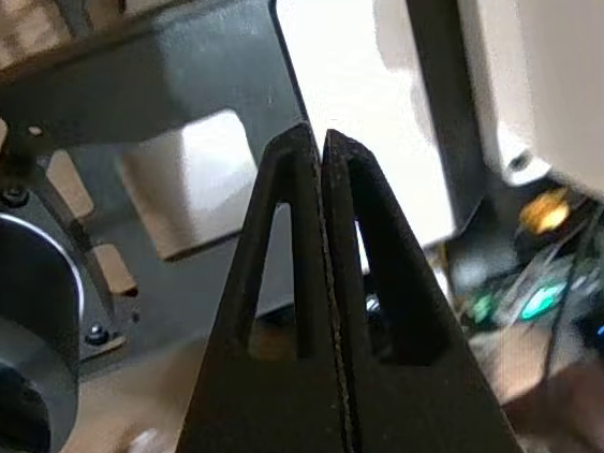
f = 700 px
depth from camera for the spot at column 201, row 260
0.316m.
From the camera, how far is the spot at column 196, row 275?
0.318m.
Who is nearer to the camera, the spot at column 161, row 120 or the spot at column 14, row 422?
The spot at column 14, row 422.
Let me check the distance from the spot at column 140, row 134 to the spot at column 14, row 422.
0.119m.
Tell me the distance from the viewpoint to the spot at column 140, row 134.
0.282m.
